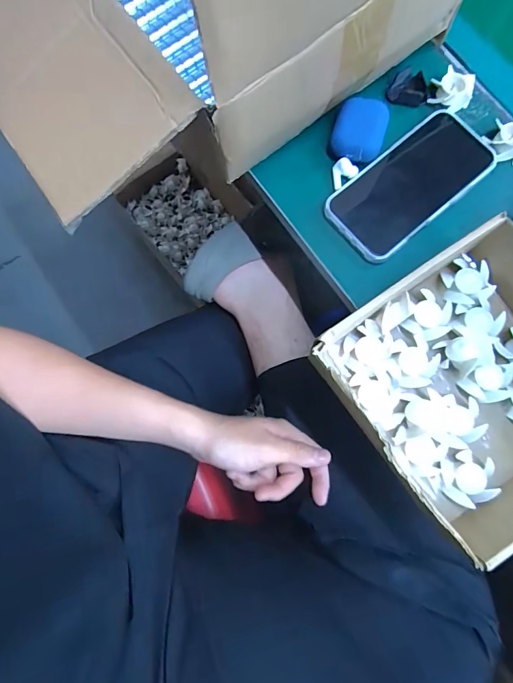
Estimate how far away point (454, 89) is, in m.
0.394
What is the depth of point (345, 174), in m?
0.383
